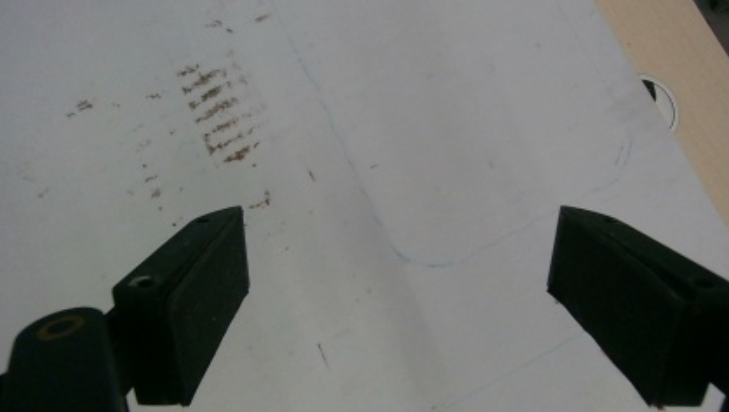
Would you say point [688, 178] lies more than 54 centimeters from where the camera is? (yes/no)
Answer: No
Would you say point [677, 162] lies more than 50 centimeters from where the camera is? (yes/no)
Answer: No
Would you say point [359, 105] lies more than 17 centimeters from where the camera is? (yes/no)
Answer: Yes
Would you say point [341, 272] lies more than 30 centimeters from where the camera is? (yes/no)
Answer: No
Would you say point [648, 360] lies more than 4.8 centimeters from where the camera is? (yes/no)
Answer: Yes
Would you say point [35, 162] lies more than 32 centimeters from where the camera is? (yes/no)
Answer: No
